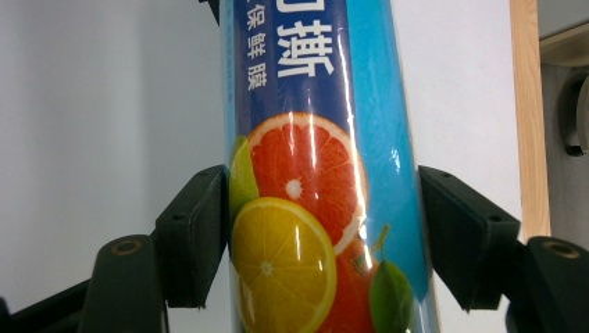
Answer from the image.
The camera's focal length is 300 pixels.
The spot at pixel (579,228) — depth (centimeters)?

The depth of the spot at pixel (579,228) is 140.6 cm.

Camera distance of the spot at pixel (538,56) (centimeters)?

The spot at pixel (538,56) sits 40.5 cm from the camera.

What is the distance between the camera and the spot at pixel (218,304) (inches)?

Looking through the camera, the spot at pixel (218,304) is about 8.2 in away.

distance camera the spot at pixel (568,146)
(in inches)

From the viewpoint of this photo, the spot at pixel (568,146) is 54.4 in away.

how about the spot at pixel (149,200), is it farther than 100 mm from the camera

Yes

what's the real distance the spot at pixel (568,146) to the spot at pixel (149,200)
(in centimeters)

The straight-line distance between the spot at pixel (568,146) and the spot at pixel (149,200) is 180.9 cm.

